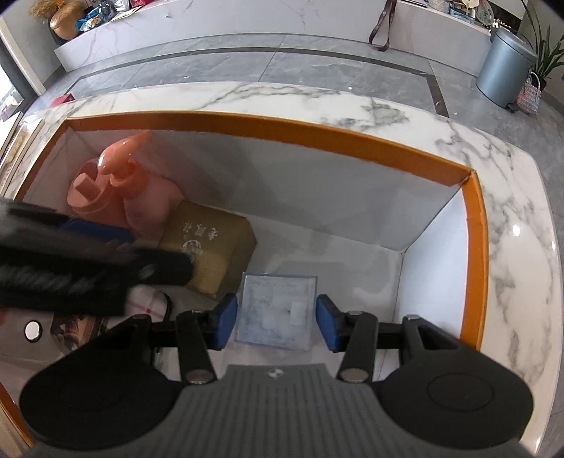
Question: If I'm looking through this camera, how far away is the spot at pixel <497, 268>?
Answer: about 18.9 cm

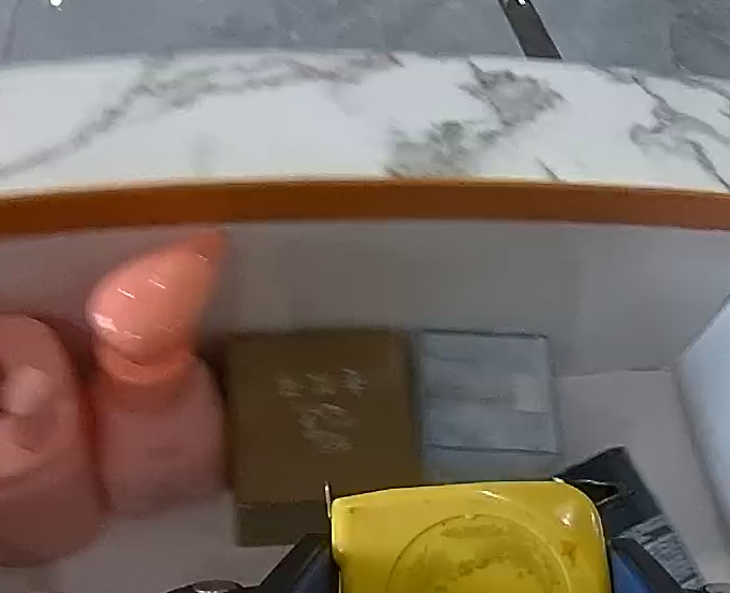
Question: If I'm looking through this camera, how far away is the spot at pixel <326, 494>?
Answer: about 23.0 cm

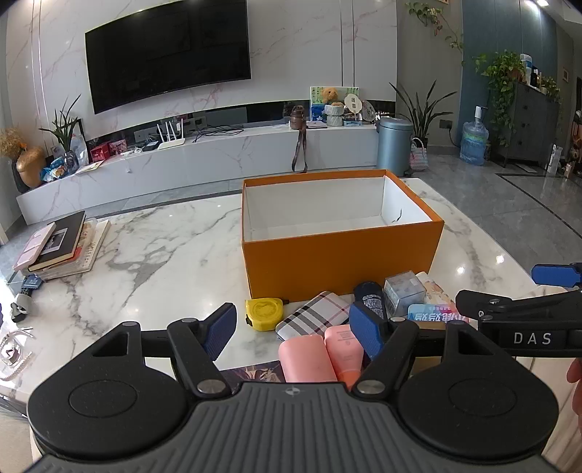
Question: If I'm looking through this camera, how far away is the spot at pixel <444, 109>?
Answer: about 201.3 cm

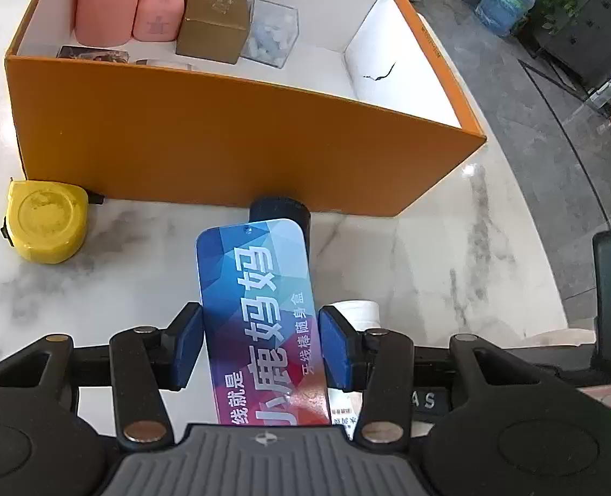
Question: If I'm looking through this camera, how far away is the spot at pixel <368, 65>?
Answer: about 37.4 cm

